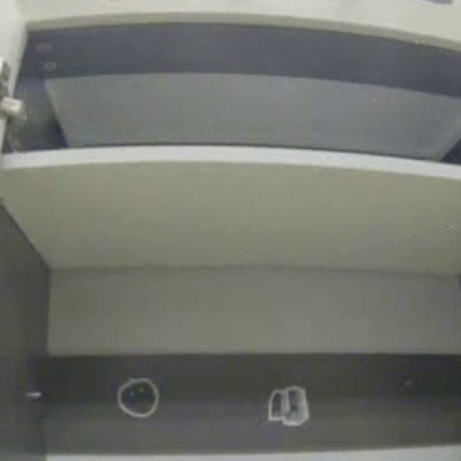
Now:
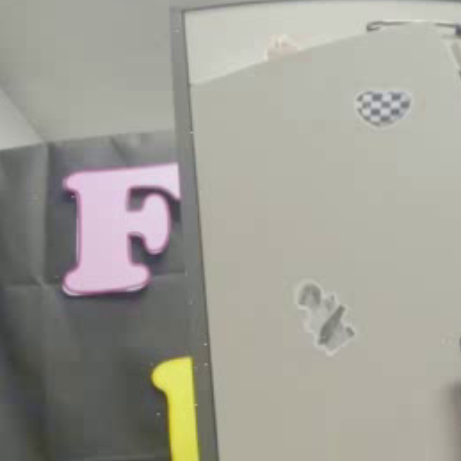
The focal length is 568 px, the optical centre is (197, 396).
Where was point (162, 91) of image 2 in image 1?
hidden
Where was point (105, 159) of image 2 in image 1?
out of view
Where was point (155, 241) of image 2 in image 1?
out of view
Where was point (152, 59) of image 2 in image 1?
hidden
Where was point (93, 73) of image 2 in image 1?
out of view
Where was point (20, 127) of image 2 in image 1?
out of view
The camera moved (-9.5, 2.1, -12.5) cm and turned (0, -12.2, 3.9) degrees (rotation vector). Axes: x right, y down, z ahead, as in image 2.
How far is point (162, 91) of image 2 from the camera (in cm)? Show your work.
Match in image 1: hidden, so can't triangulate
Depth by eye ≈ 258.0 cm
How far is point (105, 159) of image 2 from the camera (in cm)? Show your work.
Match in image 1: out of view, so can't triangulate
Depth by eye ≈ 126.4 cm
